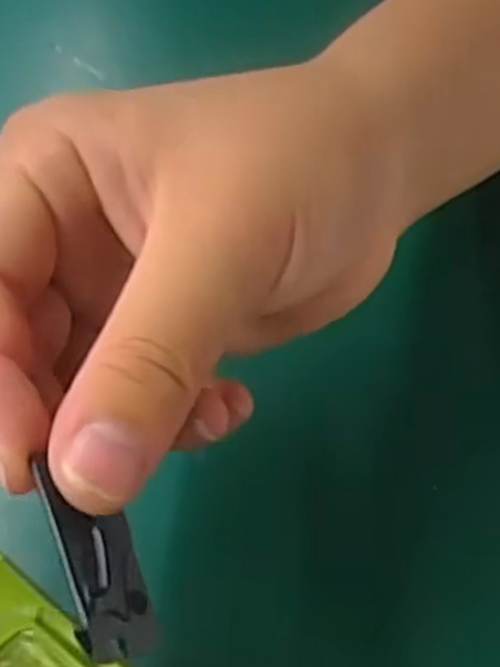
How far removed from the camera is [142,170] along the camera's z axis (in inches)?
6.55

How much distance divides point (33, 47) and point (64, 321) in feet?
1.077

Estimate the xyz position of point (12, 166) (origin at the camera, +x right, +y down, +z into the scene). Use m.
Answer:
(-0.045, -0.032, 0.162)

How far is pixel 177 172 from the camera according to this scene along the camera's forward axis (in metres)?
0.164

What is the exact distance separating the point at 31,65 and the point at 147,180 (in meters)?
0.345

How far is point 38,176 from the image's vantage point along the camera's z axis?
0.533ft

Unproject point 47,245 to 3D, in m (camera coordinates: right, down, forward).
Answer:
(-0.038, -0.017, 0.162)

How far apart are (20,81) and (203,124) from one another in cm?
35.2

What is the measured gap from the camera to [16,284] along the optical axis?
0.156 metres

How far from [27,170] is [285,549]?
5.43 inches

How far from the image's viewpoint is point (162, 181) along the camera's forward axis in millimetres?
164

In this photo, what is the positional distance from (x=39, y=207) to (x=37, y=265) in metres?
0.011

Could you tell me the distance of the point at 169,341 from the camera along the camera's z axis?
0.150 meters

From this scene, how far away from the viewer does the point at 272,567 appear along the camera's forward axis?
25.0cm

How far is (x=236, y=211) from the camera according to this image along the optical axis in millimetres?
157

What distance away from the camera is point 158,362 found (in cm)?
14.9

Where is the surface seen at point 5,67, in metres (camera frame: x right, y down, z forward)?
(-0.136, -0.149, 0.474)

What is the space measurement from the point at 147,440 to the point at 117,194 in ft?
0.164
